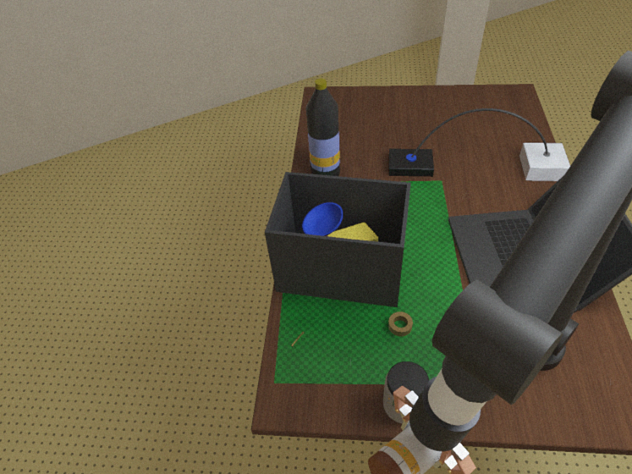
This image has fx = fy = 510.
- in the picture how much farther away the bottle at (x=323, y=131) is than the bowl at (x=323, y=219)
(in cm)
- 19 cm
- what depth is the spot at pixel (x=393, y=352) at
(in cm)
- 115 cm
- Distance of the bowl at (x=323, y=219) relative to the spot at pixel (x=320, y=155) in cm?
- 31 cm
